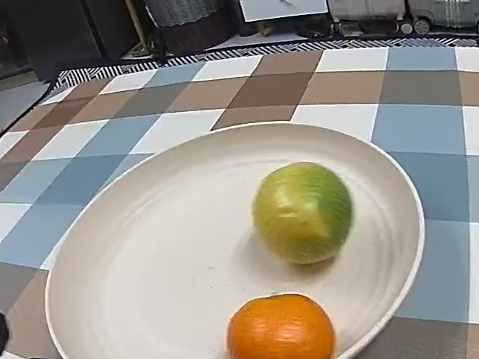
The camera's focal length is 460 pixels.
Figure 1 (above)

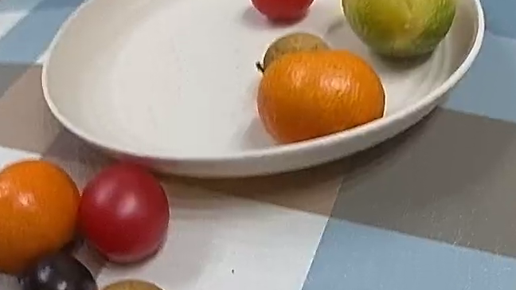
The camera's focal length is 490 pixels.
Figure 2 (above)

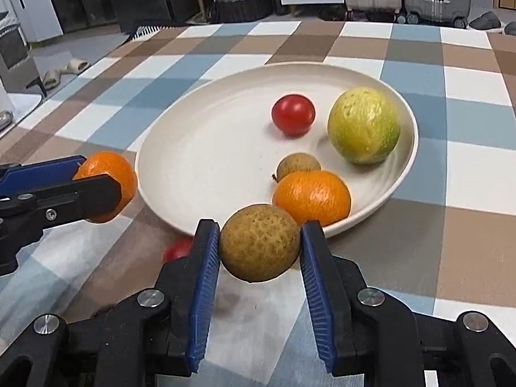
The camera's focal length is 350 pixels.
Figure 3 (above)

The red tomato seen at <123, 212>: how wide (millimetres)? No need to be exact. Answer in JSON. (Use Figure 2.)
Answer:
{"result_mm": 28}
